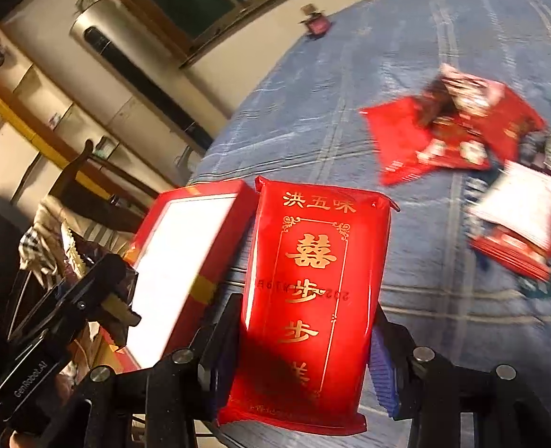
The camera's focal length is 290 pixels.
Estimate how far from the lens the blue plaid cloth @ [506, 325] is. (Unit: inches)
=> 4.9
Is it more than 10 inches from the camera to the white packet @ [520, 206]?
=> no
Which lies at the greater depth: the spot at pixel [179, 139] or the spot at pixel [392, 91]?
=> spot at pixel [179, 139]
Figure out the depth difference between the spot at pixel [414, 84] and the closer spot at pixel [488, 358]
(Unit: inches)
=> 6.0
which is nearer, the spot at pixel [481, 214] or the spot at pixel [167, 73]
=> spot at pixel [481, 214]
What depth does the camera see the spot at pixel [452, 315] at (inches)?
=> 6.0
